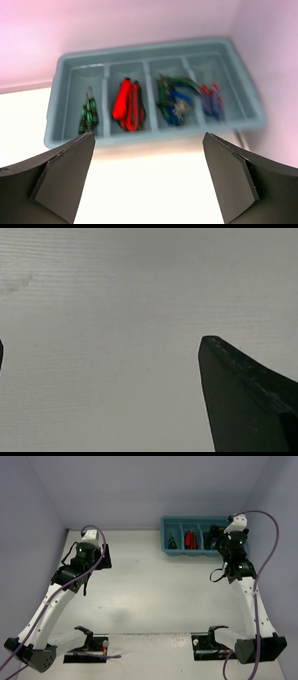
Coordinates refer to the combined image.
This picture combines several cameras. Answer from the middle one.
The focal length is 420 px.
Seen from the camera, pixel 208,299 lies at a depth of 17 inches.
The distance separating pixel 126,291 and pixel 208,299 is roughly 3 inches.
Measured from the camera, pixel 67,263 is 16 inches away.
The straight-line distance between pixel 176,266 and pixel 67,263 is 4 inches.
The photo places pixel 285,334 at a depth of 18 inches.
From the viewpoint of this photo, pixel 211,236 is 17 inches away.
